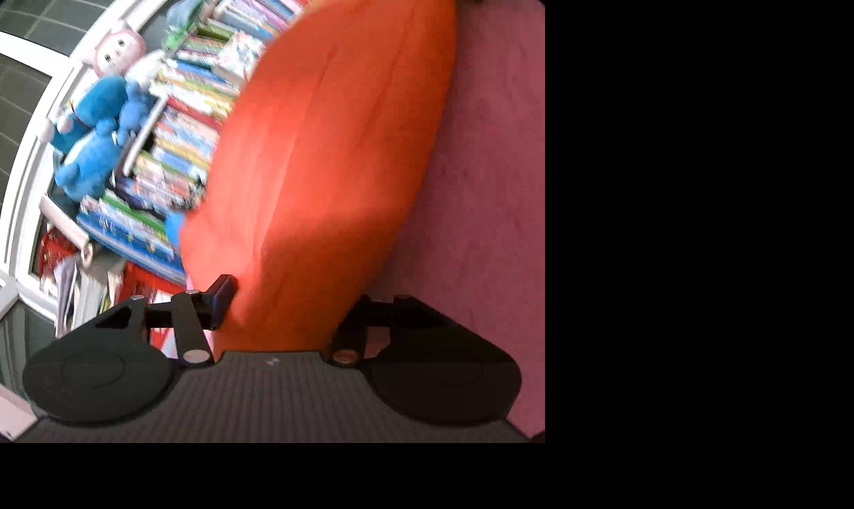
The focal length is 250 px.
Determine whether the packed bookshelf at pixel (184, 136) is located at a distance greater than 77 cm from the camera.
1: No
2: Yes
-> 1
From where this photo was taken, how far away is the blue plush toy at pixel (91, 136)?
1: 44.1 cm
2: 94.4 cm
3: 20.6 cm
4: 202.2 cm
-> 1
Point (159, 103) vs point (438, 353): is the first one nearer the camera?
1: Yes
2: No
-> 2
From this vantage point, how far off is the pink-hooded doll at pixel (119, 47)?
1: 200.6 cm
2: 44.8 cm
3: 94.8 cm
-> 2
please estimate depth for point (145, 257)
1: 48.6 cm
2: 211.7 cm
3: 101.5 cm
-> 1
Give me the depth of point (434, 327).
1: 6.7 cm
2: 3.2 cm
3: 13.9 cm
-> 1
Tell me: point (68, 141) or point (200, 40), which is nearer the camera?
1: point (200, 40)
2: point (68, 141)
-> 2
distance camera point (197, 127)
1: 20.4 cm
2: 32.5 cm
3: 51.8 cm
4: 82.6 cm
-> 3
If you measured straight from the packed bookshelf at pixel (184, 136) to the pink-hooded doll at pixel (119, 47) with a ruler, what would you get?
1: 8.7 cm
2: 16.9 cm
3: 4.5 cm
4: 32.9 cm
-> 4
